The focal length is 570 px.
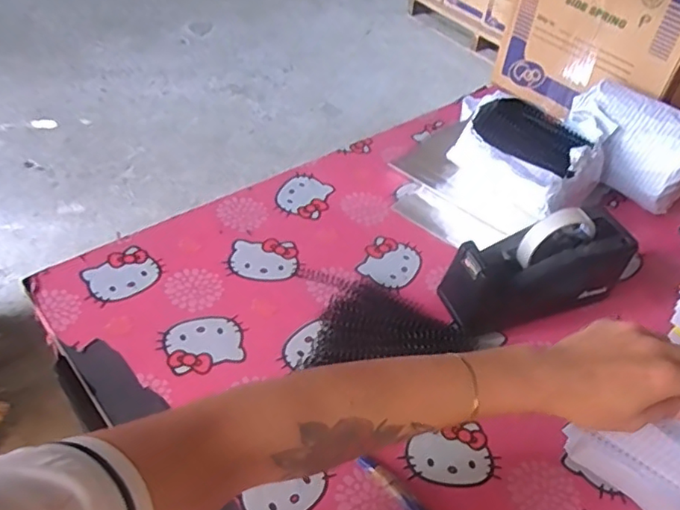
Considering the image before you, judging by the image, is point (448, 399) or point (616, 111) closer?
point (448, 399)

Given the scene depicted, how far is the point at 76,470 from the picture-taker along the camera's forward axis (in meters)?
0.27

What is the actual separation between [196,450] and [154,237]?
44.7 centimetres

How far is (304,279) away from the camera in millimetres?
677

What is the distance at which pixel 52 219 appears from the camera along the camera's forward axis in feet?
6.83

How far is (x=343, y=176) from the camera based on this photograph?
2.713ft

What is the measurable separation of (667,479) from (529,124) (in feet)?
1.67

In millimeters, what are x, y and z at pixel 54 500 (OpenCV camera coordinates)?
(-136, 117, 261)

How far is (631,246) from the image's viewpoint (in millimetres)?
624

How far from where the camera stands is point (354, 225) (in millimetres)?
756

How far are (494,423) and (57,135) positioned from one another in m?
2.44

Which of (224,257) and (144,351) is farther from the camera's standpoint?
(224,257)

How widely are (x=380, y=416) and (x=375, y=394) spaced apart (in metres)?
0.01

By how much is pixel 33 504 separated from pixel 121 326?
14.59 inches

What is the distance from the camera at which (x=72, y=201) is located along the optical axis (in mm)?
2185

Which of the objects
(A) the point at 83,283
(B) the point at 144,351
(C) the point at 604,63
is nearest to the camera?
(B) the point at 144,351

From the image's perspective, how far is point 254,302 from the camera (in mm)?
648

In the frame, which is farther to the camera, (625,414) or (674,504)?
(674,504)

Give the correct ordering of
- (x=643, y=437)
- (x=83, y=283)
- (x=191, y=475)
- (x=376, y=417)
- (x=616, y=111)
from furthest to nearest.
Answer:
(x=616, y=111), (x=83, y=283), (x=643, y=437), (x=376, y=417), (x=191, y=475)

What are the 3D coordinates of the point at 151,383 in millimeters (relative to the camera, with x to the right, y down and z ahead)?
(-187, 130, 558)

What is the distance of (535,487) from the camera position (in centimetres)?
50.3

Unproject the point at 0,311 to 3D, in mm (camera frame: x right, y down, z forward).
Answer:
(-1057, 185, 1797)

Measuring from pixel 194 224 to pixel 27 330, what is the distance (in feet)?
4.13
